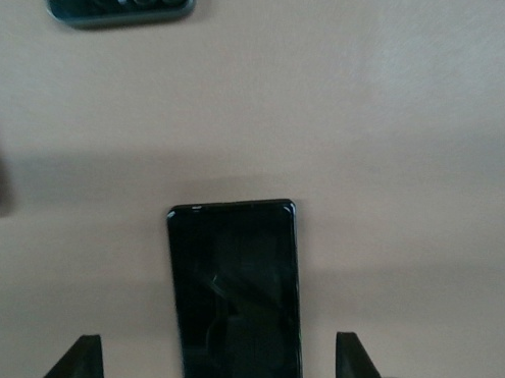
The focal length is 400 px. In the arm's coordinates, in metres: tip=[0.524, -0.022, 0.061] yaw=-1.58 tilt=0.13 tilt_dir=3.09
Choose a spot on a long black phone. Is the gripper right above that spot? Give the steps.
Long black phone: at (237, 315)
Going straight down, the gripper lands at: (228, 278)
Error right in the image ≈ 0.004 m
Error up in the image ≈ -0.023 m
Image right, in the arm's axes = (cos(yaw), sin(yaw)) = (cos(-1.58), sin(-1.58)) = (-0.009, -1.000)
Image up, in the arm's axes = (-sin(yaw), cos(yaw)) = (1.000, -0.009)
Move = error right × image right + error up × image up = 0.004 × (-0.009, -1.000) + (-0.023) × (1.000, -0.009) = (-0.023, -0.004) m
Target = tip + move = (0.524, -0.022) + (-0.023, -0.004) = (0.501, -0.026) m
Length of the move = √((-0.023)² + (-0.004)²) = 0.023 m
Lined up (within 0.02 m)? 0.023 ≥ 0.02, so no
